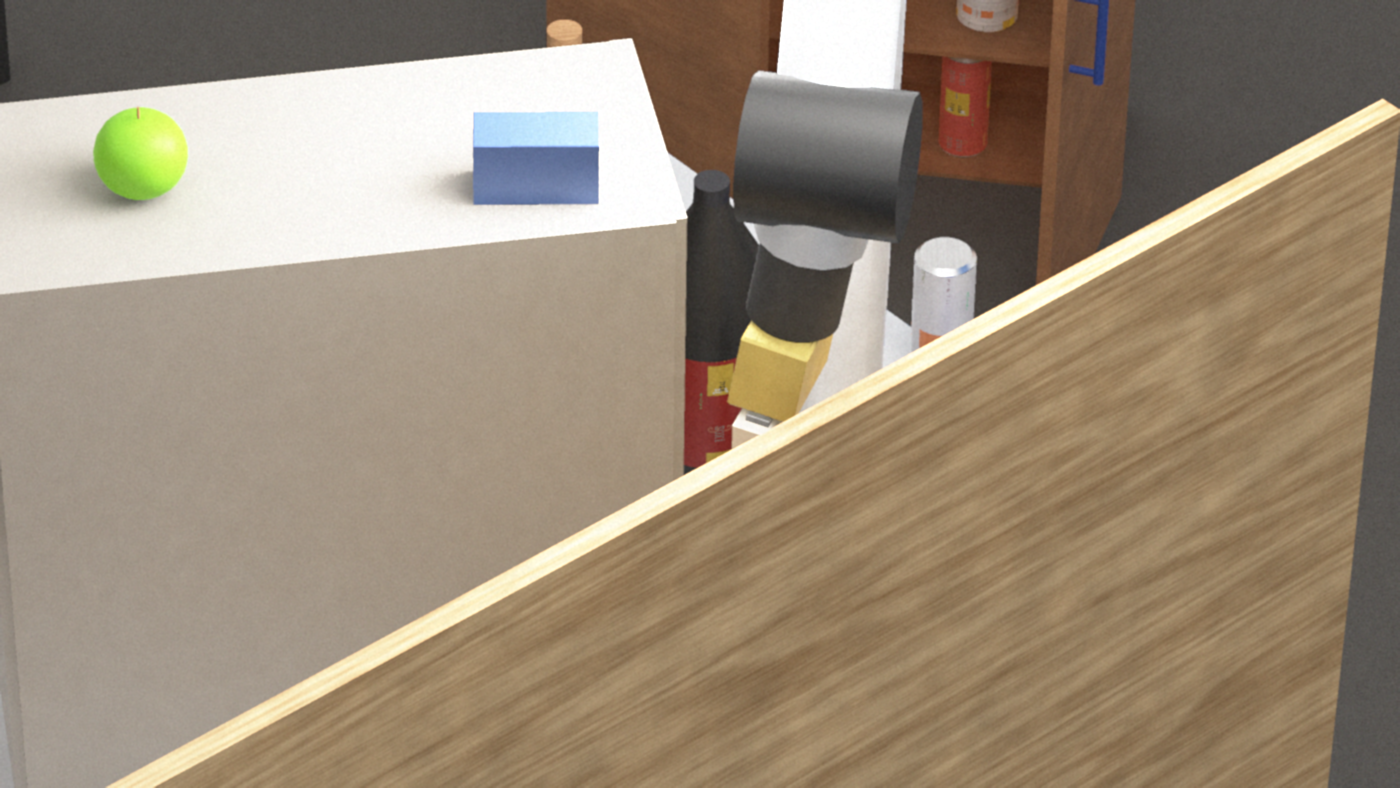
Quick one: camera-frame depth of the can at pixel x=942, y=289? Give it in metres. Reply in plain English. I'd say 5.01m.
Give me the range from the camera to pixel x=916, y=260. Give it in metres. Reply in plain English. That's 5.01m.
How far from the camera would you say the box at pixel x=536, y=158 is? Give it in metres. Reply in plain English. Roughly 4.38m.
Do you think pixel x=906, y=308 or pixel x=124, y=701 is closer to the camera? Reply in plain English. The closer one is pixel x=124, y=701.
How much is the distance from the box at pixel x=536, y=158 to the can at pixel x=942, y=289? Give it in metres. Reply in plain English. I'd say 0.71m.
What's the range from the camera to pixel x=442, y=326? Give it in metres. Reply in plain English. Maybe 4.41m.
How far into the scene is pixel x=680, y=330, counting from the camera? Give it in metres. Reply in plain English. Roughly 4.46m from the viewpoint.
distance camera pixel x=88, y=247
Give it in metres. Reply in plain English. Estimated at 4.36m.
